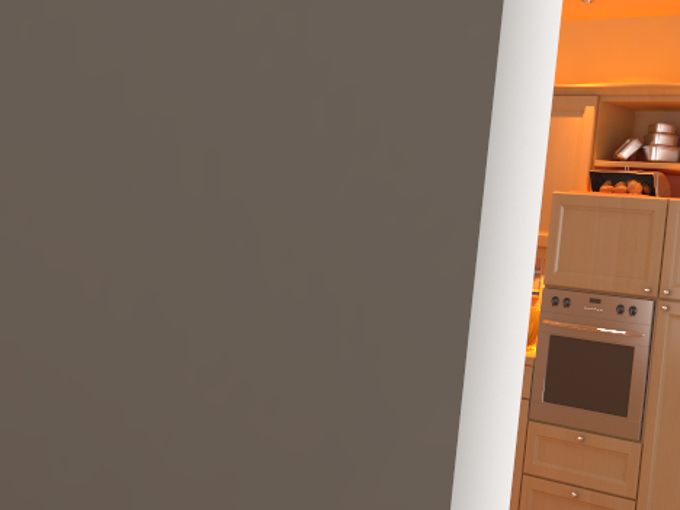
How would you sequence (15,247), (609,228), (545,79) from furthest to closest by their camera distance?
(609,228), (15,247), (545,79)

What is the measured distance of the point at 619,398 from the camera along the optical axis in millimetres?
5319

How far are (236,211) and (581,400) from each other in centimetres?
407

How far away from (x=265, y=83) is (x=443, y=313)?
1.34 ft

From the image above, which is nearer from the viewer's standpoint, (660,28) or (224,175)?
(224,175)

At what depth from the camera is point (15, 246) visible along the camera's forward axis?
6.45 feet

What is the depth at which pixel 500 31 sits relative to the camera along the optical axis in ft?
4.35

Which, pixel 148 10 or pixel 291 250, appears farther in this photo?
pixel 148 10

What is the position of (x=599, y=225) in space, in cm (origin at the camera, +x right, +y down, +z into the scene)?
(111, -13, 546)

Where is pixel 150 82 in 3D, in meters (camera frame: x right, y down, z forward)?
(-0.25, -0.23, 1.75)

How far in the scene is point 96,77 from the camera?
1.85 metres

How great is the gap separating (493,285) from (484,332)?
0.05 m

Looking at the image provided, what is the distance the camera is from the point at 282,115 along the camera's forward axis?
1.56 meters

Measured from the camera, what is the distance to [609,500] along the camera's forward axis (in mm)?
5312

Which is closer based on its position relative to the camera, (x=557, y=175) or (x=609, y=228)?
(x=609, y=228)

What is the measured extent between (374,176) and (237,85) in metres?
0.27

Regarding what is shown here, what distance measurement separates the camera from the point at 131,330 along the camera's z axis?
175cm

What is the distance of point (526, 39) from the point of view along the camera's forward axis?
1358 millimetres

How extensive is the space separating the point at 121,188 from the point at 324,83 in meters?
0.41

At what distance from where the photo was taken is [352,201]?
1.47m

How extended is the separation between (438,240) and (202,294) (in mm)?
396

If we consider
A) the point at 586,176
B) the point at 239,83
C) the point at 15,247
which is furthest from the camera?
the point at 586,176

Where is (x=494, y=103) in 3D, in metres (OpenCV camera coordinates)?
(0.16, -0.16, 1.33)
